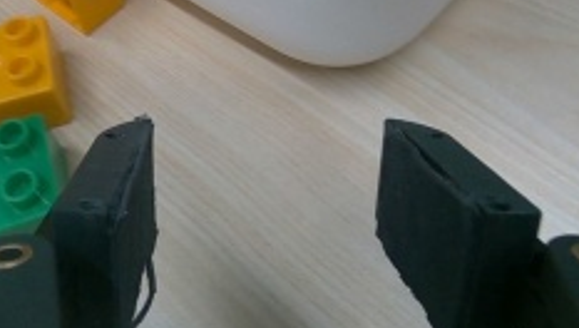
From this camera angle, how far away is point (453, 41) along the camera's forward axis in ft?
0.60

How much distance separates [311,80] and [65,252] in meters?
0.12

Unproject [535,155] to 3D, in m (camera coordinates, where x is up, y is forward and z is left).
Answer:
(0.003, 0.164, -0.069)

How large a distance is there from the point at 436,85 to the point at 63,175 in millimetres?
116

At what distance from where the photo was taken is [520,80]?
176 millimetres

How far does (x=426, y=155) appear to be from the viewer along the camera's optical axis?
88mm

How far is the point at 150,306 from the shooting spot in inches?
5.44

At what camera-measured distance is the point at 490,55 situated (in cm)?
18.1

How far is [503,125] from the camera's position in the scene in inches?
6.62

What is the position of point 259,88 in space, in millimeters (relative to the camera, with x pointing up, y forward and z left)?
(24, 172, 10)

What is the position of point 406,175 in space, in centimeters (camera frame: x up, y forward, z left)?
(-0.2, 9.3, -1.9)

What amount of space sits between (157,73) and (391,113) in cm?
7.6

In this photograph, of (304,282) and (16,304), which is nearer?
(16,304)

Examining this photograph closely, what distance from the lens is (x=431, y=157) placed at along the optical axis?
0.09m

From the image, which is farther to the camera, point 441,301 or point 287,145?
point 287,145

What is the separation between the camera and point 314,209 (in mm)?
153

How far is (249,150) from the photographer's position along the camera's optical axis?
161 mm

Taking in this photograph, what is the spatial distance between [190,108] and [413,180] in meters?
0.10

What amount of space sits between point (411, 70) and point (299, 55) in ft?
0.13

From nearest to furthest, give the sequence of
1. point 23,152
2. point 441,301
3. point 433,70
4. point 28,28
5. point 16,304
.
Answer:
point 16,304 < point 441,301 < point 23,152 < point 28,28 < point 433,70

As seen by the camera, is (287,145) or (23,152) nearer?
(23,152)

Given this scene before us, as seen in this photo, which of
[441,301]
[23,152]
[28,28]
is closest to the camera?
[441,301]

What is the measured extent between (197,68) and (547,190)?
10.9cm
